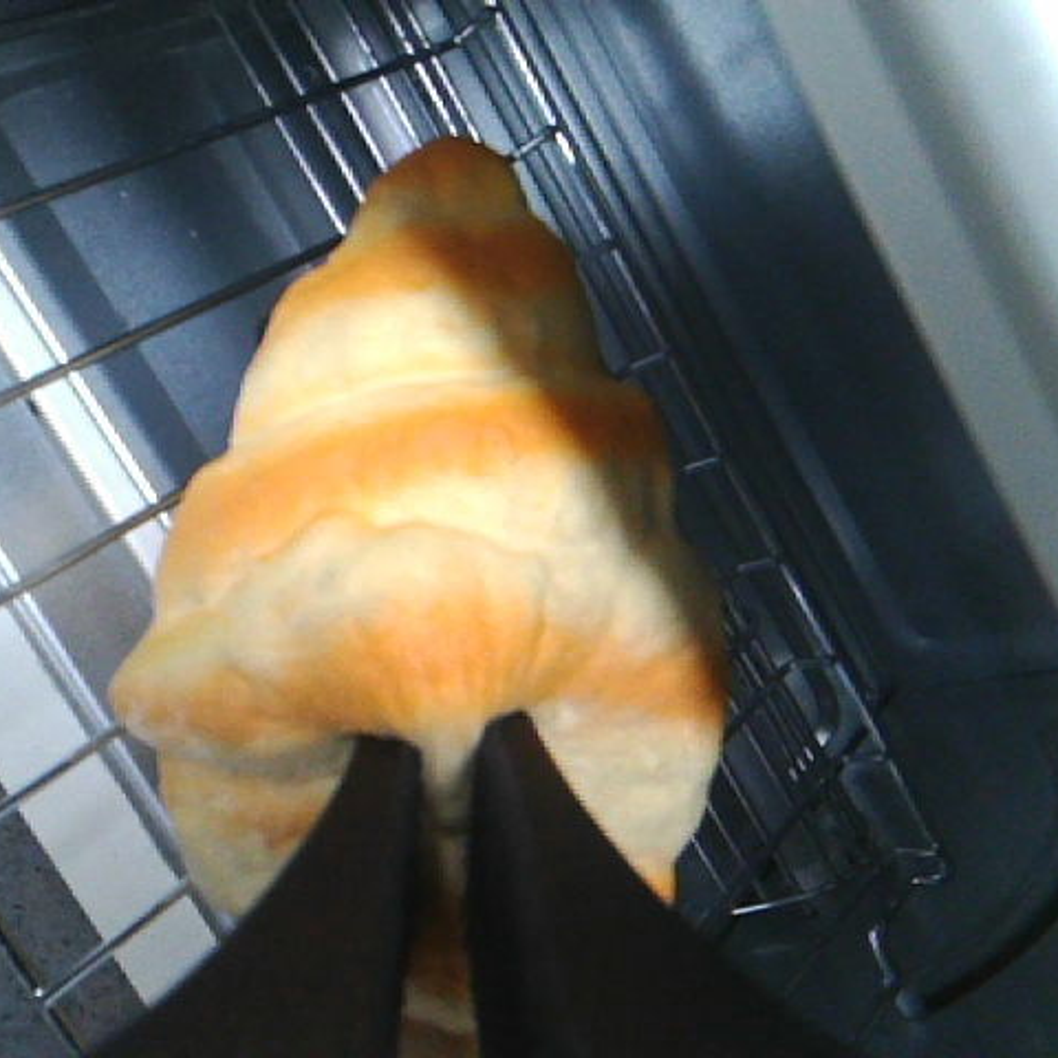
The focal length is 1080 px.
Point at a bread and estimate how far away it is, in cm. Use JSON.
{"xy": [428, 545], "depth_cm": 11.4}
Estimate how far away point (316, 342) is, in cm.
13.0
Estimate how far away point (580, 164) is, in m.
0.282
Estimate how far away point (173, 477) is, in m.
0.195
